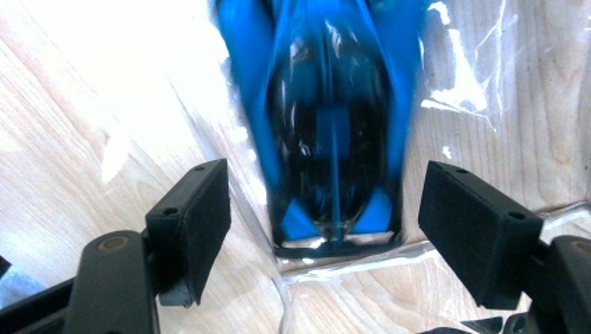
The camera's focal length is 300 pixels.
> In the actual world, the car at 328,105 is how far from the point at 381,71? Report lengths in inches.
1.0 inches
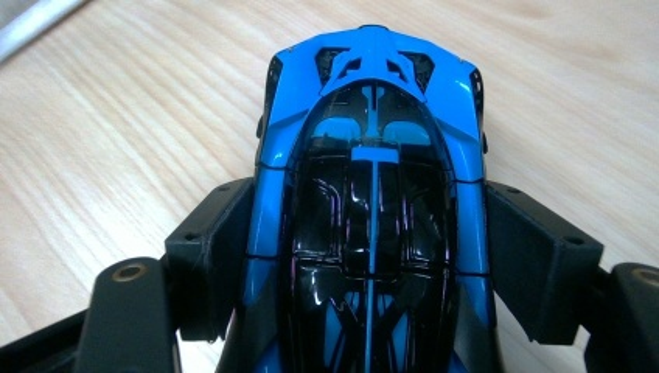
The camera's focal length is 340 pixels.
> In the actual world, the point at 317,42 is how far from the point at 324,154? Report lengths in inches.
1.4 inches
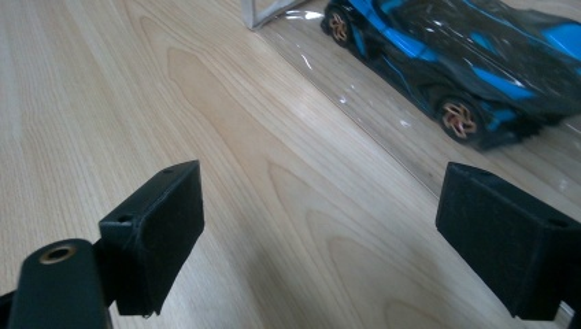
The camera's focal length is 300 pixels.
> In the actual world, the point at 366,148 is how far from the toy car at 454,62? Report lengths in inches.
2.0 inches
